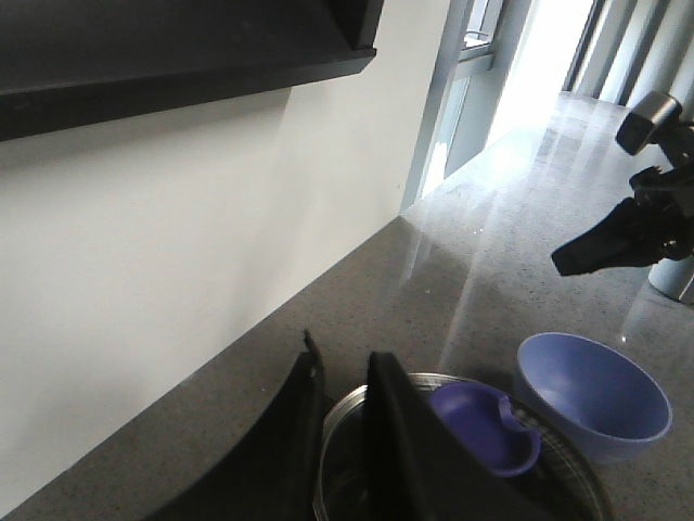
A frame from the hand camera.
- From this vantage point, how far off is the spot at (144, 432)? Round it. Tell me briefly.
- Maybe 45 cm.
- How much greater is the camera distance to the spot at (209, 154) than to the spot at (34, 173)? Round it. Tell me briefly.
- 13 cm, approximately.
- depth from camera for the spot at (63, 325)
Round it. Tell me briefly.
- Somewhere near 36 cm.
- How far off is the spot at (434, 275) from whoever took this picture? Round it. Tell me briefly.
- The depth is 78 cm.
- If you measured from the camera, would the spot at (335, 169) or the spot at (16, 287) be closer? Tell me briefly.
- The spot at (16, 287), by the look of it.
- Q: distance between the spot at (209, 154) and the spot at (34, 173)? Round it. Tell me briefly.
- About 14 cm apart.
